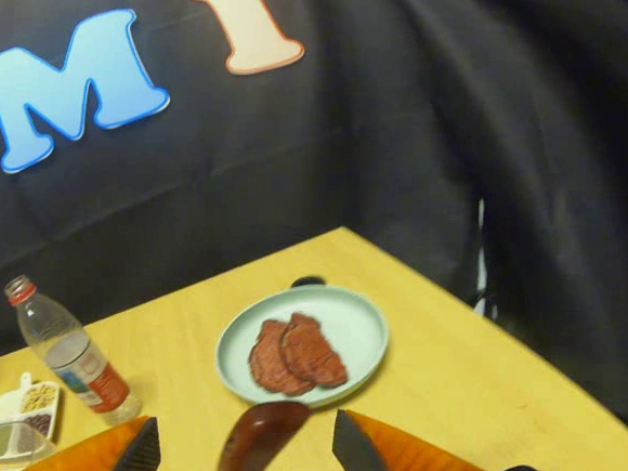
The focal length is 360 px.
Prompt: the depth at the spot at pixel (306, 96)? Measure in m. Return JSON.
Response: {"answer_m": 0.656}

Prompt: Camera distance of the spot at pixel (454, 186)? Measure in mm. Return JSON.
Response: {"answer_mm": 670}

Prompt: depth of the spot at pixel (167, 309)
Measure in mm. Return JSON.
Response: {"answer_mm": 529}

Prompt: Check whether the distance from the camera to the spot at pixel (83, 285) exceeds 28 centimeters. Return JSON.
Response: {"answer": true}

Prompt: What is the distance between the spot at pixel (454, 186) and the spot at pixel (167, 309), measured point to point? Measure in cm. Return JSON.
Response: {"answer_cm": 60.6}

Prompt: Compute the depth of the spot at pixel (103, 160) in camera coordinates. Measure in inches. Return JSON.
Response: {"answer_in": 21.0}

